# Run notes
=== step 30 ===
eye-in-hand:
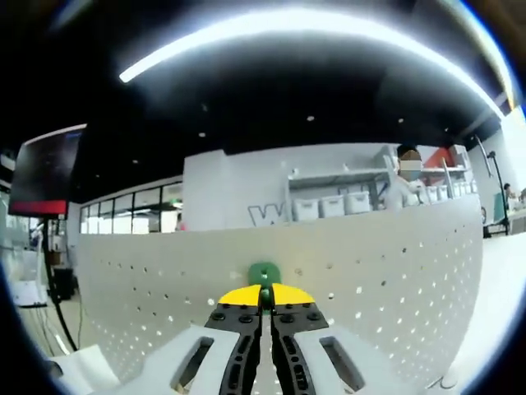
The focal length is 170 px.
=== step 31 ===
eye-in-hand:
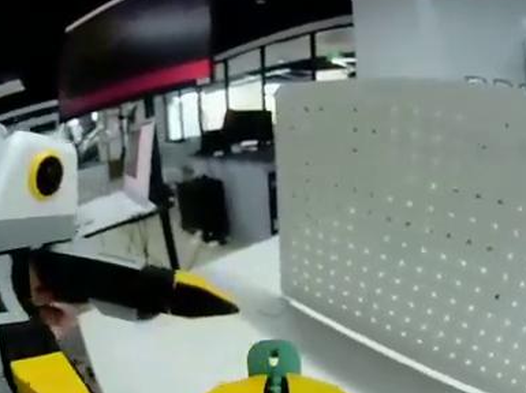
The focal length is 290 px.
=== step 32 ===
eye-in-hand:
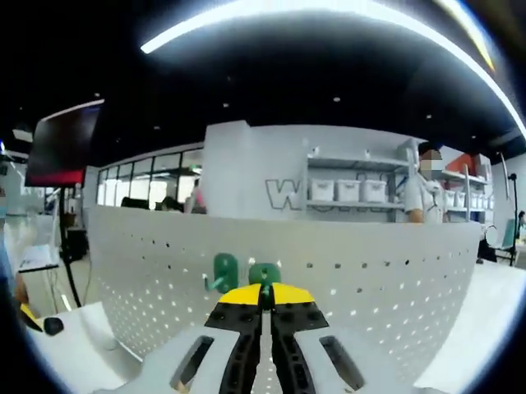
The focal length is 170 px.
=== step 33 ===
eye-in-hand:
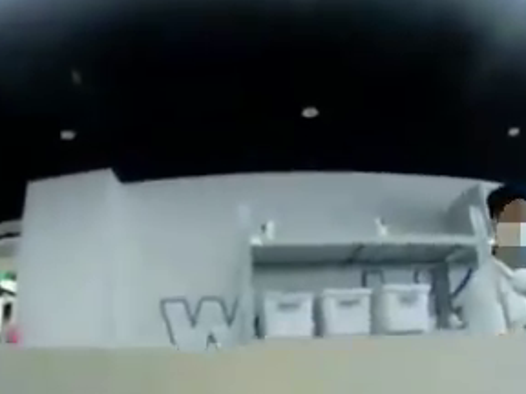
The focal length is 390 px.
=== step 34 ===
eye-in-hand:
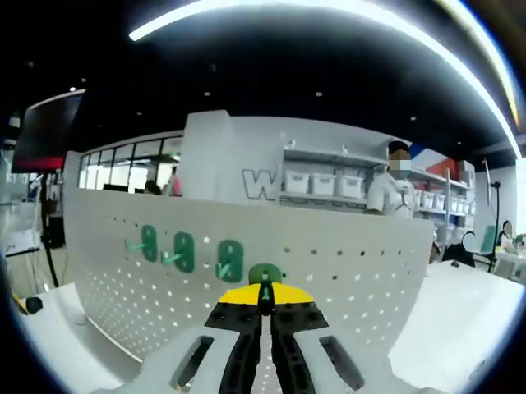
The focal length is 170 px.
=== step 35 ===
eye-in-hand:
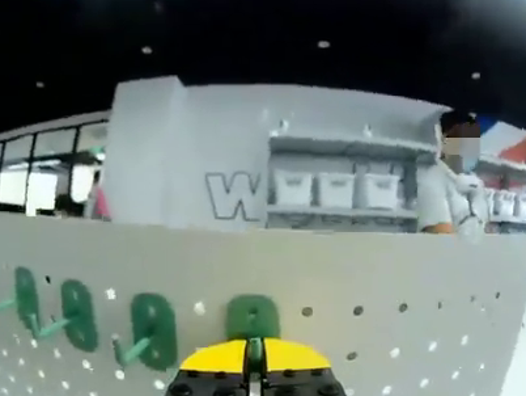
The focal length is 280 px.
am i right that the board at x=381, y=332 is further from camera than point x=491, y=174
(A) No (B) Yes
A
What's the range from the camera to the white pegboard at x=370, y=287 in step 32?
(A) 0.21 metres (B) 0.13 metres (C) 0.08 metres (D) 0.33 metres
B
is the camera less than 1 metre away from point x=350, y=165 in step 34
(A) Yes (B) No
B
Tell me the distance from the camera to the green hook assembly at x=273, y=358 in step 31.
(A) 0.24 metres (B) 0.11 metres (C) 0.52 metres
B
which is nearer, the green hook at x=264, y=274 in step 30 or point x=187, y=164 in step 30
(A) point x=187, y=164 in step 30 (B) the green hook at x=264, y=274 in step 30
B
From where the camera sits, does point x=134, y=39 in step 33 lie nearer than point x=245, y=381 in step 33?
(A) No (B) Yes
A
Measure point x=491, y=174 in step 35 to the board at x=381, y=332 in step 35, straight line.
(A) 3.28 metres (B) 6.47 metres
A
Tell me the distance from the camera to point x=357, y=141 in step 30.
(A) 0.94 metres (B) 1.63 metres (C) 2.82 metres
C
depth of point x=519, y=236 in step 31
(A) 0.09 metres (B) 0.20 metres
B
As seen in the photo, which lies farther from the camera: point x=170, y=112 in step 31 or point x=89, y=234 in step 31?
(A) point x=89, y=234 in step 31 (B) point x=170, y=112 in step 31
B
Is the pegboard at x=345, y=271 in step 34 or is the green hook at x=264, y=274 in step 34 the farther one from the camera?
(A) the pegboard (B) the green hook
A
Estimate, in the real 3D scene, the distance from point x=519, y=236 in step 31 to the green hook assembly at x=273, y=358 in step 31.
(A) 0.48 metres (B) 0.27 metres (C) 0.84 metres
B
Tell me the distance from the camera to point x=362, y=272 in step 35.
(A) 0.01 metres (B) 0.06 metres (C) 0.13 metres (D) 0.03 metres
C
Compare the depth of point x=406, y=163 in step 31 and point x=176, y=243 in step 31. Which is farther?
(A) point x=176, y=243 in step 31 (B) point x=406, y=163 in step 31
A
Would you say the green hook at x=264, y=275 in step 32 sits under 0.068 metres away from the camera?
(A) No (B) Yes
A
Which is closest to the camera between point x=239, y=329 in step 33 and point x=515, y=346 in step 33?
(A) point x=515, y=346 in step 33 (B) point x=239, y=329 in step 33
A
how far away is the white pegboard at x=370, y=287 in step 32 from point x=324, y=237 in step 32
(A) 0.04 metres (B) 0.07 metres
B
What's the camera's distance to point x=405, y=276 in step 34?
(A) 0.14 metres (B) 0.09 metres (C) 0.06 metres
A
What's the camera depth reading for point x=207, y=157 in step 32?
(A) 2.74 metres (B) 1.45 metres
A
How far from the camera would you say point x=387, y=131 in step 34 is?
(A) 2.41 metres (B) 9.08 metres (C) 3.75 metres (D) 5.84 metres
A
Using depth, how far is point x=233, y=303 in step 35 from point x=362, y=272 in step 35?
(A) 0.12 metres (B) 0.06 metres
B
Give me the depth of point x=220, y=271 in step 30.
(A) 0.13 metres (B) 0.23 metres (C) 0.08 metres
A
